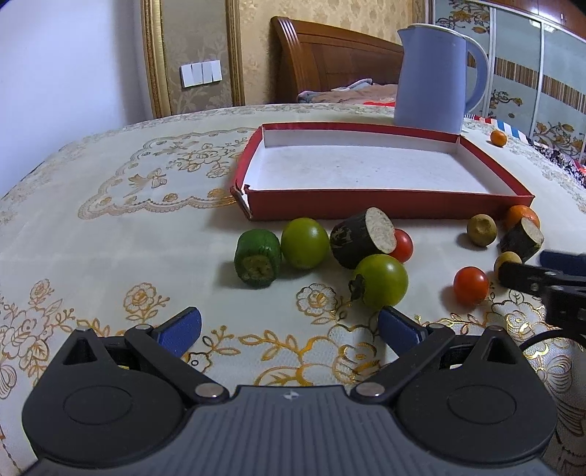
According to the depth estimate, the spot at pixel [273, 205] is 217 mm from the camera.
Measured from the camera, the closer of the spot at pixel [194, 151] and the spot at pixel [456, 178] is the spot at pixel [456, 178].
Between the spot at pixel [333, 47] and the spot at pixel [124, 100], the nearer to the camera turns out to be the spot at pixel [124, 100].
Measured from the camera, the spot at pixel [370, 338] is 145 mm away.
